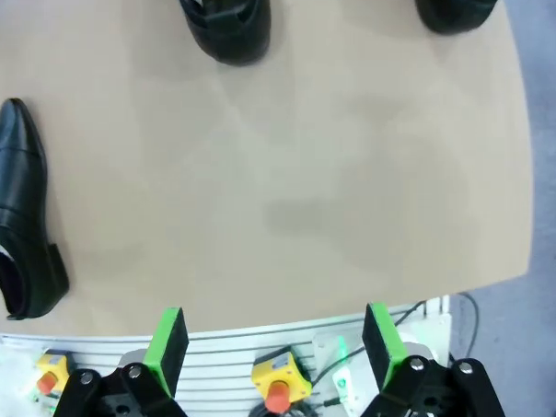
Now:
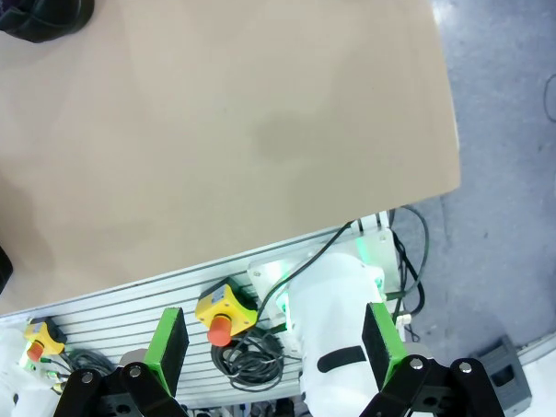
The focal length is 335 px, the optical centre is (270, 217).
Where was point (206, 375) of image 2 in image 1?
out of view
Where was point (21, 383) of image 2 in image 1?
[19, 411]
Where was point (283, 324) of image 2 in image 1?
[335, 399]
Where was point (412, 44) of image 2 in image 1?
[513, 149]
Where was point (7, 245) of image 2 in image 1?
[73, 262]
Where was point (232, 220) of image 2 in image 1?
[345, 282]
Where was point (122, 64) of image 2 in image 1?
[282, 112]
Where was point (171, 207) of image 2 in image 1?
[290, 260]
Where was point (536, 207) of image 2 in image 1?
[546, 314]
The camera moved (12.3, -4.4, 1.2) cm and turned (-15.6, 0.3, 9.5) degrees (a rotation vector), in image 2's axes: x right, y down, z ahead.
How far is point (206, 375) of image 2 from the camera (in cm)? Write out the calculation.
Same point in image 1: out of view, so can't triangulate
Estimated depth ≈ 69.9 cm
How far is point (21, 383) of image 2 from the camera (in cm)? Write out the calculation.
Same point in image 1: (19, 411)
Lens distortion: too large to triangulate
Estimated depth ≈ 58.4 cm
